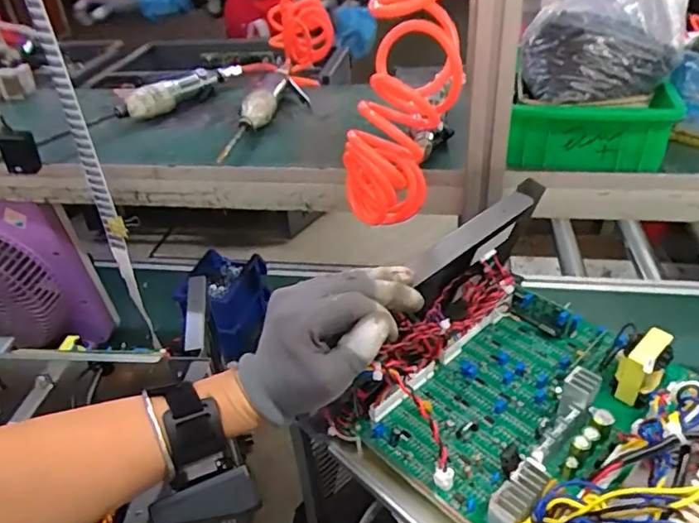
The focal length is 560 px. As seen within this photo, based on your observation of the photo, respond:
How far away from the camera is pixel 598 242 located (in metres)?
1.782

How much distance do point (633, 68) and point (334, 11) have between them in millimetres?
987

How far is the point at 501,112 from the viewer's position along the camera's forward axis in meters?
0.570

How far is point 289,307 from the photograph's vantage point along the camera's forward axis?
37.3 centimetres

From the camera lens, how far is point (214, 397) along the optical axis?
1.280 feet

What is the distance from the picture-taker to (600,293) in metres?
1.082

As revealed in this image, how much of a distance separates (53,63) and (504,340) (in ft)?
1.852

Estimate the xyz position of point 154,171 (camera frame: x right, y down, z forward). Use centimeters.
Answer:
(-24.9, -11.5, 71.5)

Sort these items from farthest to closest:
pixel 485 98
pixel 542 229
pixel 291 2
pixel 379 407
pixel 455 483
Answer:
pixel 542 229
pixel 291 2
pixel 485 98
pixel 379 407
pixel 455 483

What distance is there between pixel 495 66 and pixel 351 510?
497 millimetres

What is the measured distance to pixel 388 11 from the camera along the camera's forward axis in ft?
1.382

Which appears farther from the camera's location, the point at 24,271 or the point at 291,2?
the point at 291,2

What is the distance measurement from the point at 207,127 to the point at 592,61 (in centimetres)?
50.5

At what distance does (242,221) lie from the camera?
1.314m

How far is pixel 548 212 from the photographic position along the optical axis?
0.659 metres

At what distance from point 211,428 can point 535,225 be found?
158.0 centimetres

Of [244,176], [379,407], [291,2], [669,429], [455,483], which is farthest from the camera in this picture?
[291,2]

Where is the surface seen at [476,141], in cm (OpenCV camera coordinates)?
(13.4, -12.7, 59.3)

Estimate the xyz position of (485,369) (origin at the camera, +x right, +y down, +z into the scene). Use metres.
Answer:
(0.121, 0.096, 0.498)

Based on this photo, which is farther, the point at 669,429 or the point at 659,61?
the point at 659,61

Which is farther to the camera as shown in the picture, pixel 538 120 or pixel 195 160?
pixel 195 160

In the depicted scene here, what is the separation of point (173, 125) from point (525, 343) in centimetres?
59.5

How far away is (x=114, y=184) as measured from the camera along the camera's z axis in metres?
0.733
